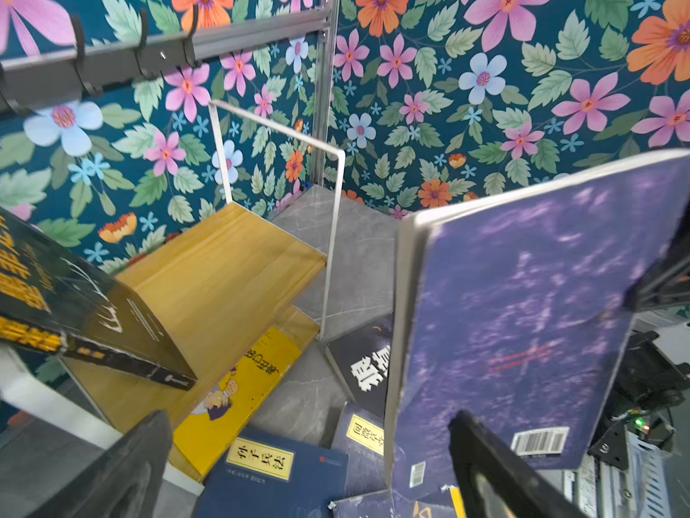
depth at the point at (55, 400) ... 13.8 cm.
further back: the point at (397, 49) or the point at (607, 503) ... The point at (397, 49).
the point at (607, 503) / the point at (475, 445) distance ... 57.3 cm.
farther from camera (the point at (210, 48) vs the point at (475, 445)) ... The point at (210, 48).
depth reading for the point at (290, 459) ... 39.5 cm.
range the point at (210, 48) to the point at (373, 20) ... 41.2 cm.
depth reading for the point at (373, 20) ... 68.5 cm.
